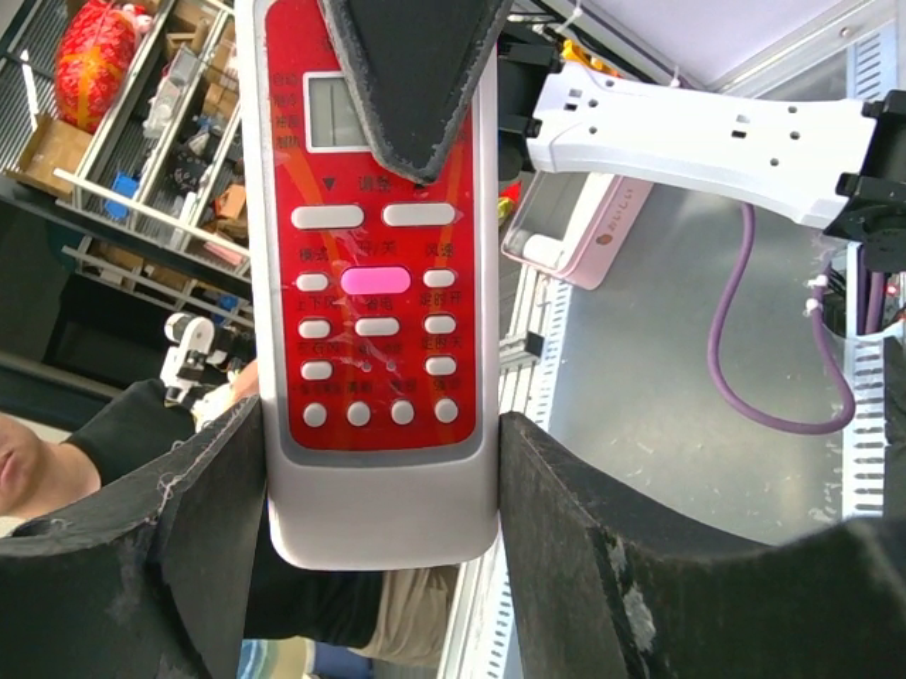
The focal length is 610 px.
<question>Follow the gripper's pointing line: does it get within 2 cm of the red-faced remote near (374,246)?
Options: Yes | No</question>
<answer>No</answer>
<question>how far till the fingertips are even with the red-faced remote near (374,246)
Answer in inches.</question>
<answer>0.5 in</answer>
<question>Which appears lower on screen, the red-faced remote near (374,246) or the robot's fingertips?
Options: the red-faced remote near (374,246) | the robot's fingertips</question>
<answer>the robot's fingertips</answer>
